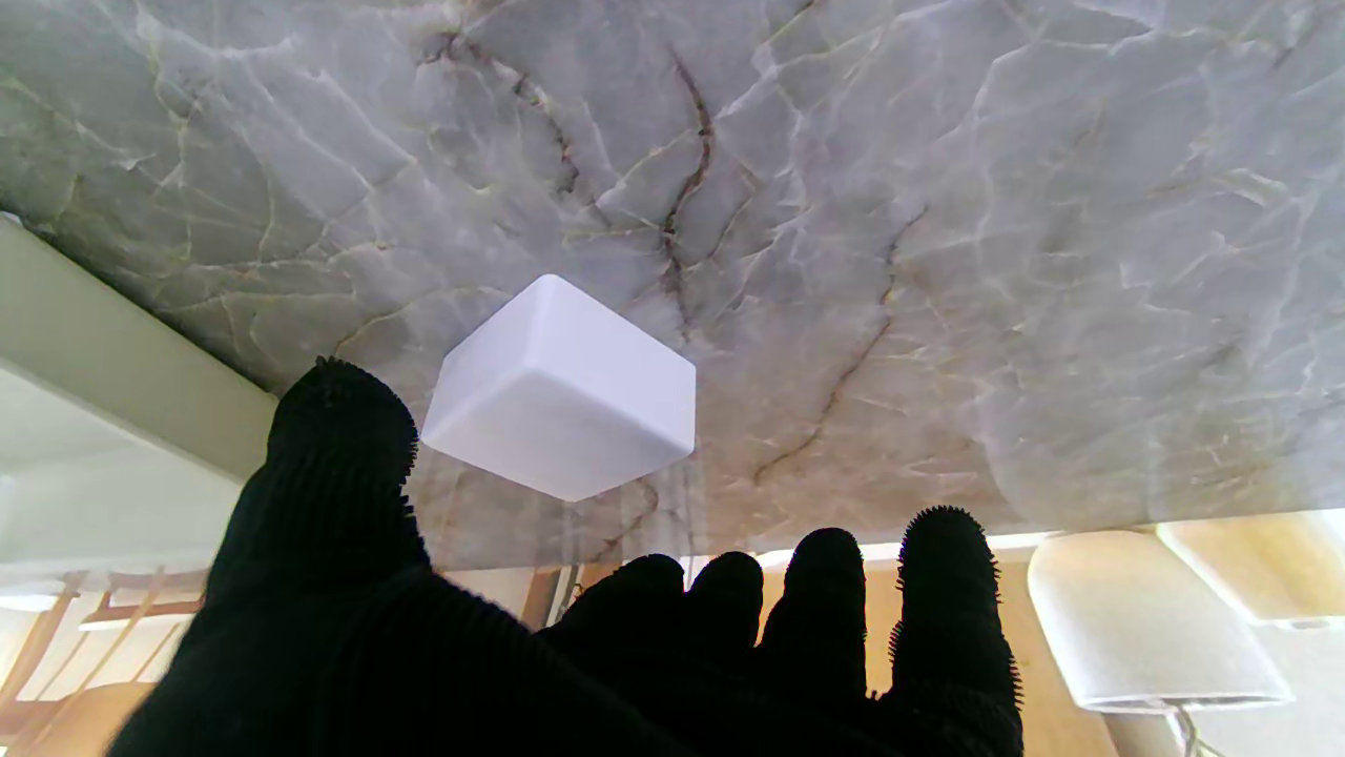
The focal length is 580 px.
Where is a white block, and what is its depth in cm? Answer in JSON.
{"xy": [562, 389], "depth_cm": 14.3}
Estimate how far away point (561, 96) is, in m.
0.111
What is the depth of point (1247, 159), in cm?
11.5
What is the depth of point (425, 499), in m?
0.274
